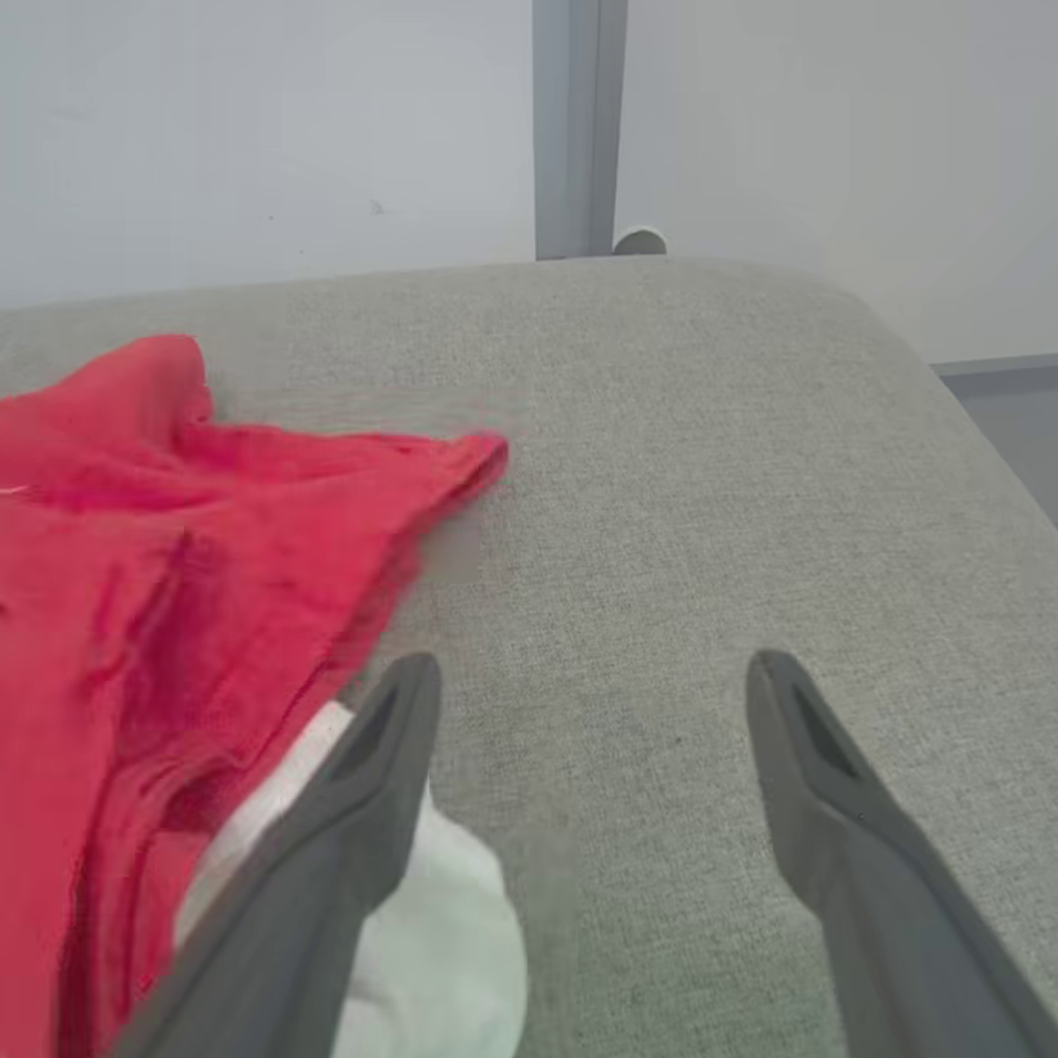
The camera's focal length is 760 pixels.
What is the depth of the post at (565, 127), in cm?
47.5
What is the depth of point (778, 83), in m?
0.481
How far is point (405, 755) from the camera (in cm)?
8.7
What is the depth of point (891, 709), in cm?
20.0
